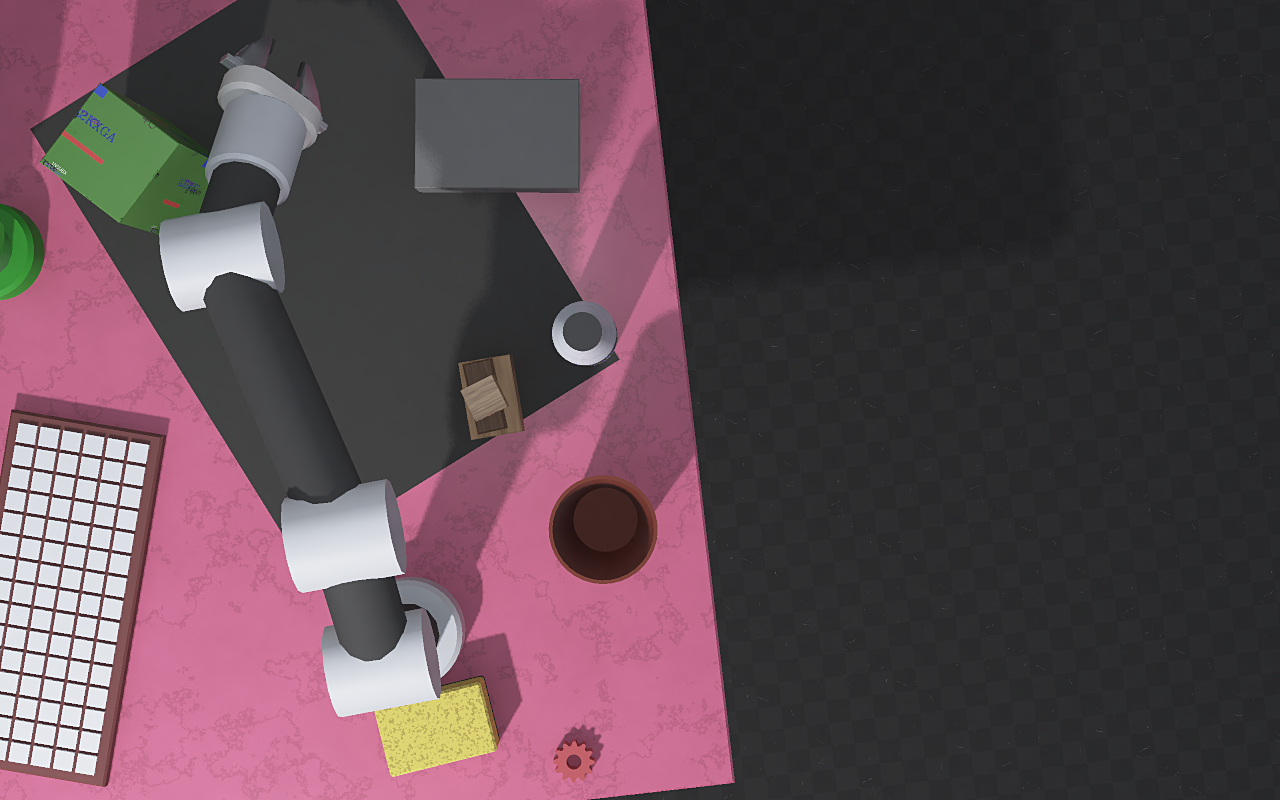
Q: What's the range from the camera to the gear at <567, 767>, in metres? Just the number.
A: 1.57
Q: At what distance from the camera does the keyboard at <70, 588> appear, in metres? Just the number.
A: 1.57
Q: Straight-line distance, the cube at <484, 398> to the gear at <567, 767>, in metres? Just the number.
A: 0.33
